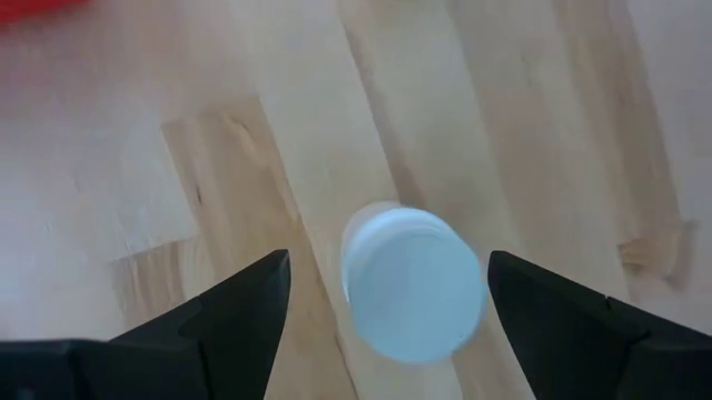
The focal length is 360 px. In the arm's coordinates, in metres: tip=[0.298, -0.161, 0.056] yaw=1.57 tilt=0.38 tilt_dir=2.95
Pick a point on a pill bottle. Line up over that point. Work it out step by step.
Pill bottle: pixel (414, 282)
Spot straight below the gripper: (392, 266)
Error right in the picture ≈ 0.005 m
Error up in the picture ≈ -0.003 m
Picture right, in the arm's axes = (cos(yaw), sin(yaw)) = (cos(1.57), sin(1.57)) = (0.001, 1.000)
Picture up, in the arm's axes = (-sin(yaw), cos(yaw)) = (-1.000, 0.001)
Move = error right × picture right + error up × picture up = 0.005 × (0.001, 1.000) + (-0.003) × (-1.000, 0.001) = (0.003, 0.005) m
Target = tip + move = (0.298, -0.161) + (0.003, 0.005) = (0.301, -0.156) m
Length of the move = √(0.003² + 0.005²) = 0.006 m
Lined up before moving (within 0.02 m)? 0.006 < 0.02, so yes
